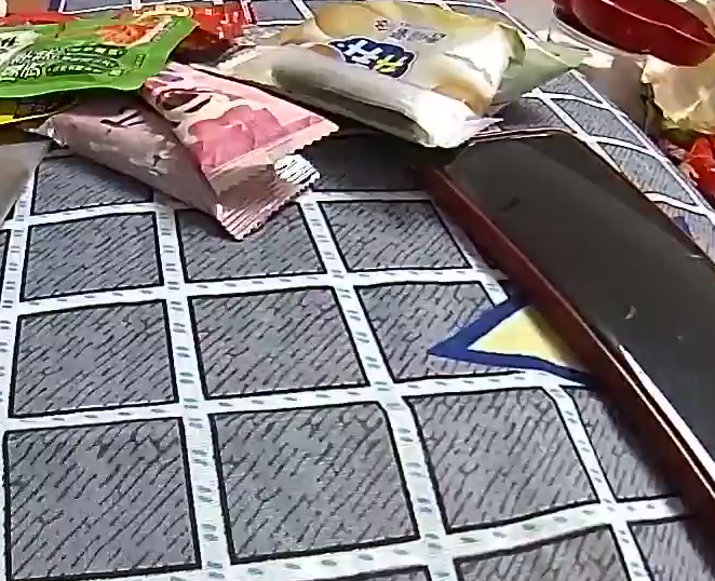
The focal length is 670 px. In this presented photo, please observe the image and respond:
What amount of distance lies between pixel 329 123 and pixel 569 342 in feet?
0.334

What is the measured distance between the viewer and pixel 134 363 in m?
0.153

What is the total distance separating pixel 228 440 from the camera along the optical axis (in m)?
0.141

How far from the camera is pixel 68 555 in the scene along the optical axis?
0.115 meters

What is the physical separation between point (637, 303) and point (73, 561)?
163mm

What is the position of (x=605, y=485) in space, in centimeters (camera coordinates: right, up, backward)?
(6.1, -4.3, -14.7)

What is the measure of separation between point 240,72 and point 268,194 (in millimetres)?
68

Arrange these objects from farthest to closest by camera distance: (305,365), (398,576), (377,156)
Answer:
(377,156)
(305,365)
(398,576)

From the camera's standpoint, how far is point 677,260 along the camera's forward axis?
20.4cm

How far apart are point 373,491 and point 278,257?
0.077 m

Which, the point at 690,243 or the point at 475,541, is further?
the point at 690,243

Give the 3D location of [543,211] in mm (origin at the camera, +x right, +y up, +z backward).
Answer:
(61, 27, -207)

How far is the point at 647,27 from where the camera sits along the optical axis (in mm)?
544

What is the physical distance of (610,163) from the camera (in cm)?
24.3

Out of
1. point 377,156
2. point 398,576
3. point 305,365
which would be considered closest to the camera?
point 398,576

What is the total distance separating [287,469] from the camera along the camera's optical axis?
13.7 cm

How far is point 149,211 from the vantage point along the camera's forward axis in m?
0.196

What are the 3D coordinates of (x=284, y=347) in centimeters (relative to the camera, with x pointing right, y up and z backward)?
(-1.8, -1.4, -16.3)

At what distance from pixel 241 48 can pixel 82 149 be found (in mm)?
85

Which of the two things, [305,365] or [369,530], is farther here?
[305,365]

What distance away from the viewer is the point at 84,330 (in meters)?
0.159

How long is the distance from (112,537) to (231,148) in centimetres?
12.0
